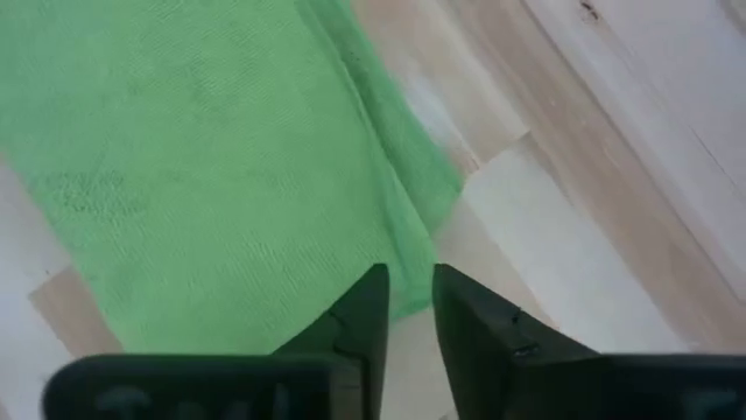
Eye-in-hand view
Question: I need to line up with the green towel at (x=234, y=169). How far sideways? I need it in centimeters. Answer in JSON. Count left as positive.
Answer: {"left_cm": 7.1}

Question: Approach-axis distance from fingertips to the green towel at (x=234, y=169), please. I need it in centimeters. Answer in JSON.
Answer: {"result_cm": 6.4}

